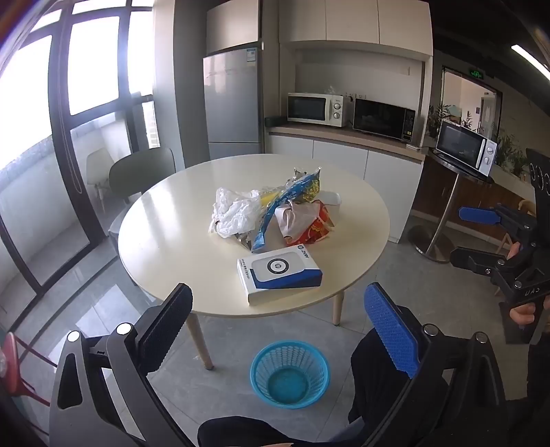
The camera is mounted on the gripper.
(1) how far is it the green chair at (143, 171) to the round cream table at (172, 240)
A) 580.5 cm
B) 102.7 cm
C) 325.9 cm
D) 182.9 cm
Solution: B
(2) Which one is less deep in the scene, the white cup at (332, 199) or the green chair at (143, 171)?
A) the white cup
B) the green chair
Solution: A
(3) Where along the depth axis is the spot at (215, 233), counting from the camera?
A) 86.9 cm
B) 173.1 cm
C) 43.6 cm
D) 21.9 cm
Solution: C
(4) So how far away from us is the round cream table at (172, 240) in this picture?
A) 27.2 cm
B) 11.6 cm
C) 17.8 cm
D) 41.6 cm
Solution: D
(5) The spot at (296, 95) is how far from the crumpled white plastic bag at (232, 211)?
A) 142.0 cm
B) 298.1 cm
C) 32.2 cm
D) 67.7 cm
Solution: A
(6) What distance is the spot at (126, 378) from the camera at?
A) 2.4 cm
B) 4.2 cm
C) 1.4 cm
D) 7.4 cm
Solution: B
